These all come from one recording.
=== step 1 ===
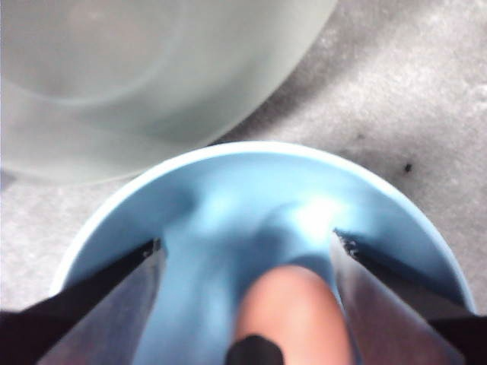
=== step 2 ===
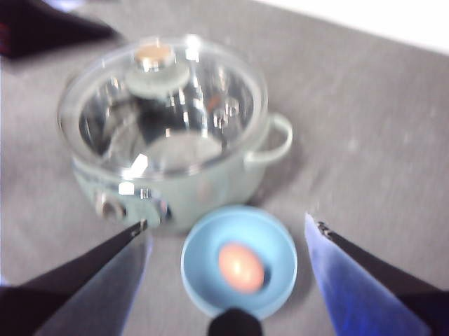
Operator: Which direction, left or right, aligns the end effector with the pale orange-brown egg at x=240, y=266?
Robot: Right.
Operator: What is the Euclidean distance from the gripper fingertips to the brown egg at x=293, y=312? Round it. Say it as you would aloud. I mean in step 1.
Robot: Three centimetres.
